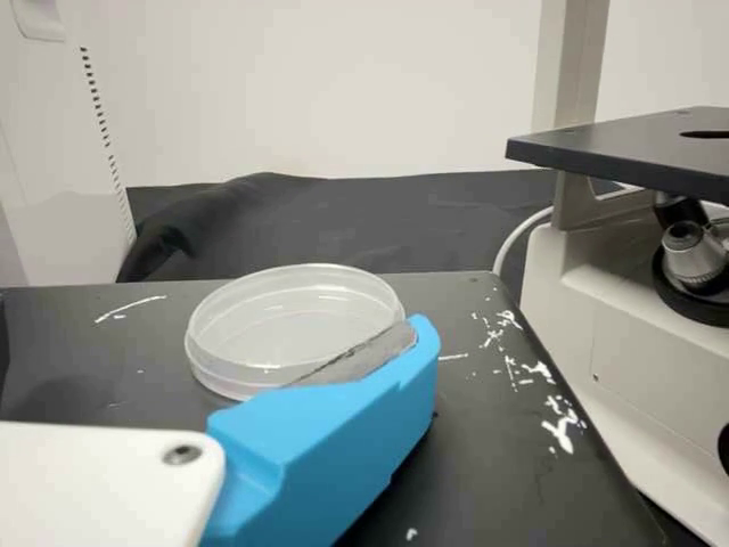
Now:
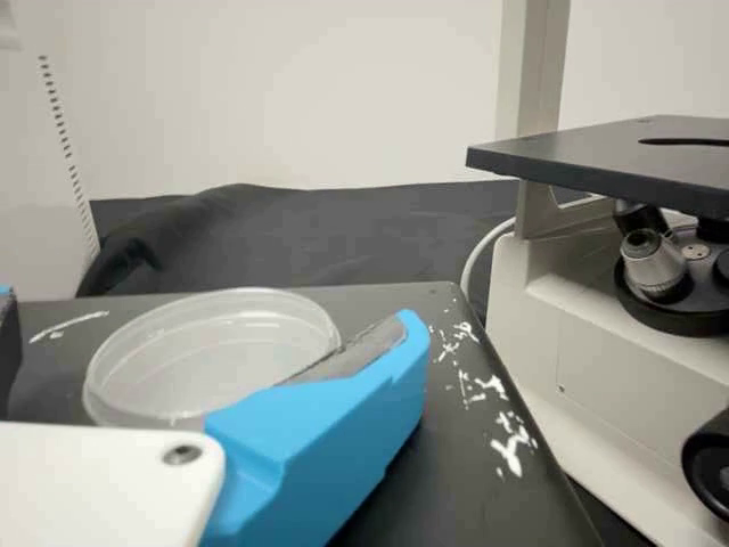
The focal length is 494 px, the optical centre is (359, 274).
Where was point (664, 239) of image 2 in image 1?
[706, 232]
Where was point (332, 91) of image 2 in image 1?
[359, 80]
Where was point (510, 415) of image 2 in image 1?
[559, 398]
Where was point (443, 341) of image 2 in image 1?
[487, 328]
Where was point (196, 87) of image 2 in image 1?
[225, 76]
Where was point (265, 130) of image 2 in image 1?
[293, 119]
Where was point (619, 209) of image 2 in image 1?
[658, 201]
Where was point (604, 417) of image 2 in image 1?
[639, 406]
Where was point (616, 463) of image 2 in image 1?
[651, 451]
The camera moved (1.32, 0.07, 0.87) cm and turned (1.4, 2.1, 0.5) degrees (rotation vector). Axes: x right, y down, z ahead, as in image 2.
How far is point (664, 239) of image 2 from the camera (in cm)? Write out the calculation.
Same point in image 1: (706, 232)
Lens distortion: small
With the camera's turn undone = (706, 232) rotated by (-1.4, -2.1, -0.5) degrees = (679, 242)
Parallax in x = 679 - 664 = 15 px
Pixels from centre = 679 - 359 = 320 px
Depth = (focal length * move right - pixels from centre * move ahead) / parallax = (494 * 1.32 - 320 * 0.87) / 15 = (652.08 - 278.4) / 15 = 373.68 / 15 = 24.9 cm
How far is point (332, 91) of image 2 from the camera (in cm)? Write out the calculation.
Same point in image 1: (359, 80)
Lens distortion: small
With the camera's turn undone = (359, 80) rotated by (-1.4, -2.1, -0.5) degrees = (339, 94)
Parallax in x = 339 - 332 = 7 px, too small to triangulate
Estimated depth: about 85.0 cm
